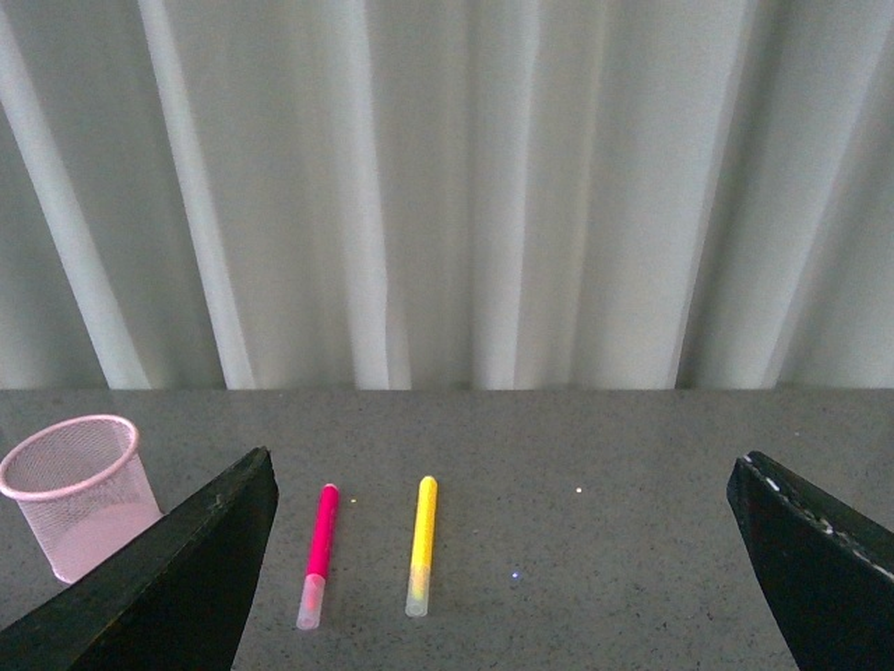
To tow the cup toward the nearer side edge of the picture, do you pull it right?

no

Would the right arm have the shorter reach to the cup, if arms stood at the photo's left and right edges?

no

